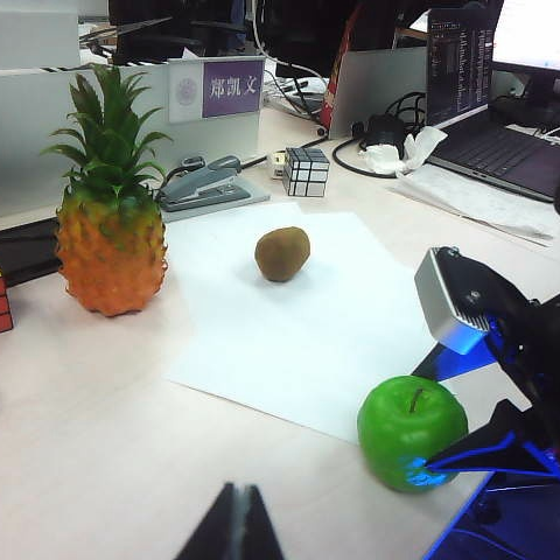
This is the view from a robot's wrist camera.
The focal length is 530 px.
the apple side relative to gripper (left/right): right
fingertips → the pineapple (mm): 410
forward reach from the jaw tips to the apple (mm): 215
